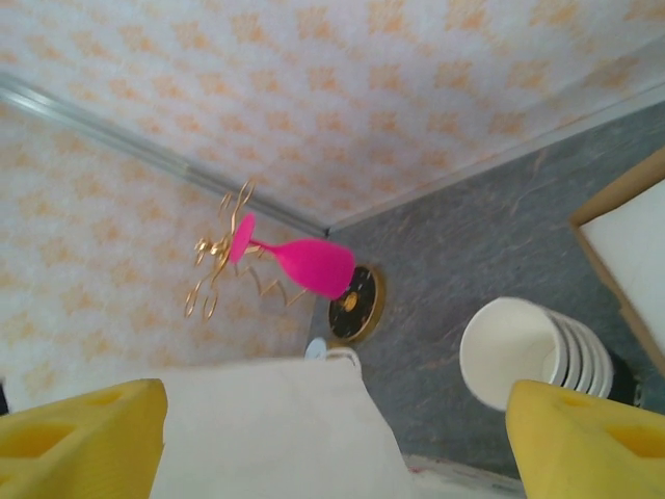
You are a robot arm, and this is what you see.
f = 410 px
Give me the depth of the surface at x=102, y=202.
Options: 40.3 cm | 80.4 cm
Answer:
80.4 cm
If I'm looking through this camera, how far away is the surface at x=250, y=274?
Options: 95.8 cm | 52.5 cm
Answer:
95.8 cm
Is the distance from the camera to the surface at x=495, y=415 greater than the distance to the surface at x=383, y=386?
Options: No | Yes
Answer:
No
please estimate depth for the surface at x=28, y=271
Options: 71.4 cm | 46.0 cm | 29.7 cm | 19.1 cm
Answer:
71.4 cm
